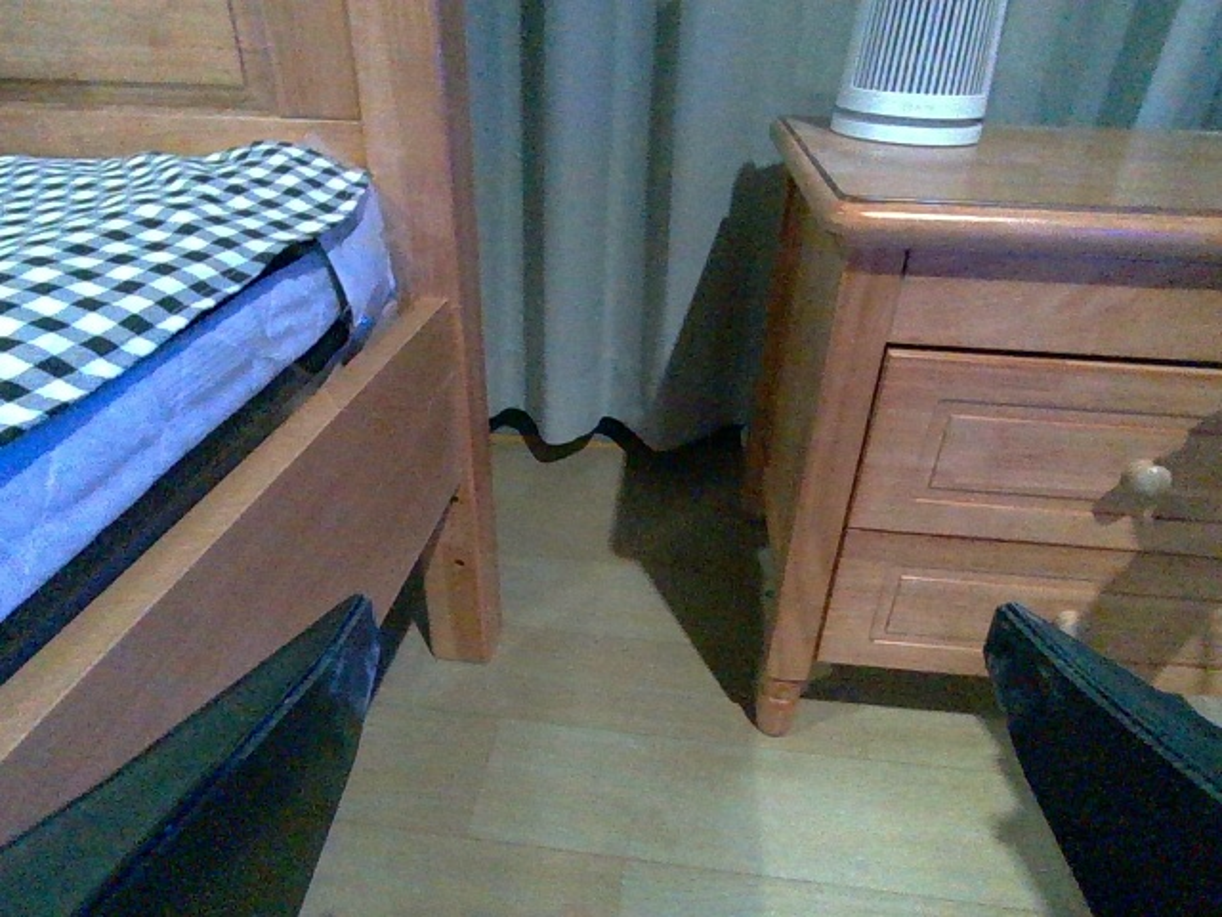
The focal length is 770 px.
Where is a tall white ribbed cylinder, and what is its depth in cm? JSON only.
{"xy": [921, 65], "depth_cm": 60.0}
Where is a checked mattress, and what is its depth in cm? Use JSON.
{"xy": [134, 251], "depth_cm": 33.5}
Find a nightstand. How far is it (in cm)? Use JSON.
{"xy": [821, 383], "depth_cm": 49.4}
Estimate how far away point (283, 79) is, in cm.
49.2
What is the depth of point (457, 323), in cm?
56.6
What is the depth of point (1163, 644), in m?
0.59
